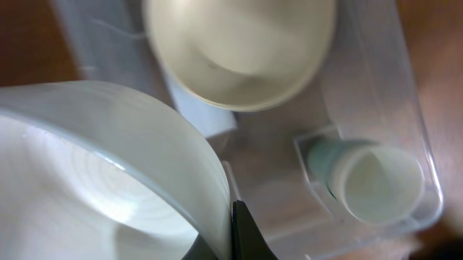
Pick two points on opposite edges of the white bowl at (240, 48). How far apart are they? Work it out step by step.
Real size ~ 19.2 cm
Opposite edges: (157, 55), (325, 55)
Size in the image = 325 - 157 = 168 px
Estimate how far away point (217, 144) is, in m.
0.345
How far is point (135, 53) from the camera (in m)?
0.332
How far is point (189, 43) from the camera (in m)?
0.311
